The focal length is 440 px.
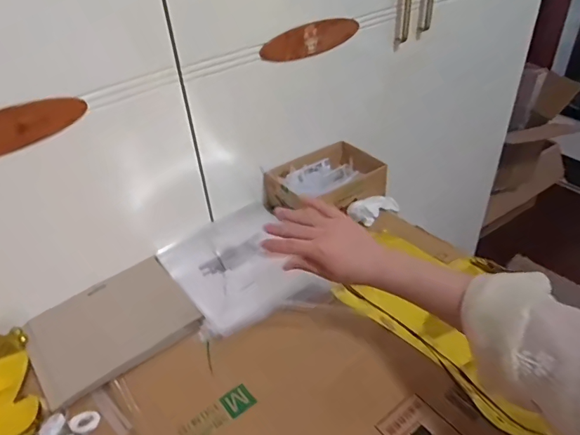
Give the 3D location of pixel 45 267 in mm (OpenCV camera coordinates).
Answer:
(-347, 71, 630)

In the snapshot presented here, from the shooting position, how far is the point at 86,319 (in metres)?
0.645

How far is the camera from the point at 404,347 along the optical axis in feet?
1.879

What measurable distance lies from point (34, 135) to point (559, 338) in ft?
1.939

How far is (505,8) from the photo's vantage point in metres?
1.061

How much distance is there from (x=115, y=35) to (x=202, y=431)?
0.532m

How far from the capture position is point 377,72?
4.275ft

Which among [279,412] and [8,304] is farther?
[8,304]

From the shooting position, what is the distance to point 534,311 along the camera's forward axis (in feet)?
1.304

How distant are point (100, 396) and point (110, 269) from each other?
0.695 feet

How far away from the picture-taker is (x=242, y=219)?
0.789m

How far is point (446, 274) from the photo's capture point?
478 millimetres

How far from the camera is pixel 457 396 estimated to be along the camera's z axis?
52.1 cm

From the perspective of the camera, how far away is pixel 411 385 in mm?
529

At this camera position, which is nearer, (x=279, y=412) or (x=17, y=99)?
(x=279, y=412)

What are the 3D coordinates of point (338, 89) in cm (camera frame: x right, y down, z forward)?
(15.0, -40.1, 138.6)

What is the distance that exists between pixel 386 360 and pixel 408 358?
0.028 m

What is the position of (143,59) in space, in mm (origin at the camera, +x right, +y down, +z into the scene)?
(-205, -222, 621)

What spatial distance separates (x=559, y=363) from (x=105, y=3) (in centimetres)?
68.0

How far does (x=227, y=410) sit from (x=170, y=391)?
0.256ft

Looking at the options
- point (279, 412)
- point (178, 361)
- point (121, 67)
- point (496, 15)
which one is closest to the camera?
point (279, 412)

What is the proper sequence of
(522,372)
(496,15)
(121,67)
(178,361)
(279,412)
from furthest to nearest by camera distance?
(496,15)
(121,67)
(178,361)
(279,412)
(522,372)

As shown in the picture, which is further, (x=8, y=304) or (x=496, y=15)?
(x=496, y=15)
